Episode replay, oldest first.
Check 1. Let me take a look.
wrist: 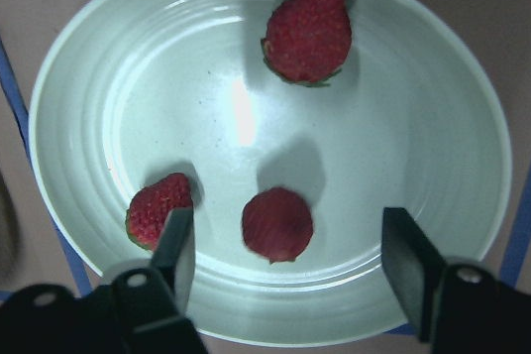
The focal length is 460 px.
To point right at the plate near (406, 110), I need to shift 4.7cm right and 3.6cm up.
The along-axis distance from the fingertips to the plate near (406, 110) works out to 3.2cm.
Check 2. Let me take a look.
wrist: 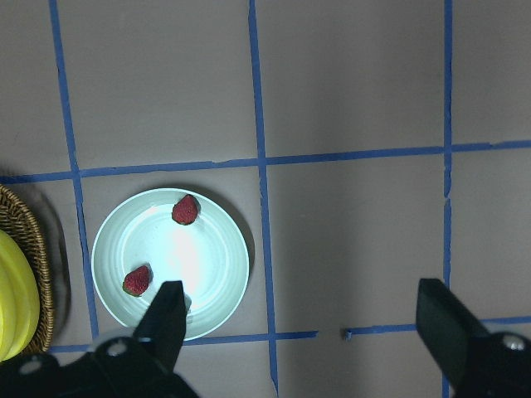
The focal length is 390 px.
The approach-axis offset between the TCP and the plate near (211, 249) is 32.7cm.
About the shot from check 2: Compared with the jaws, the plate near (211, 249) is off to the left.
